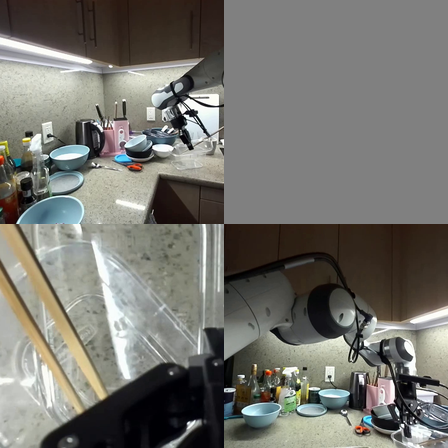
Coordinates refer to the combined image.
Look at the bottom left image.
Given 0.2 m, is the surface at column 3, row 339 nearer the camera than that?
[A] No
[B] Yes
[A] No
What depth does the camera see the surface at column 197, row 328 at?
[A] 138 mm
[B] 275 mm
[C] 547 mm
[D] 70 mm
[B] 275 mm
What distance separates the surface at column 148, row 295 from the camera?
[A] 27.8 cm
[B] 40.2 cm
[A] 27.8 cm
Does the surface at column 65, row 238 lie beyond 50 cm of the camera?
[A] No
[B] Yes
[A] No
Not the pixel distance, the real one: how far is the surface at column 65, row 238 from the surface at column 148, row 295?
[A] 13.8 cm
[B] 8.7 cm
[B] 8.7 cm
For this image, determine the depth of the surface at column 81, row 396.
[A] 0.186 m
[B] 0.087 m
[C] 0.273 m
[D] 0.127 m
[C] 0.273 m
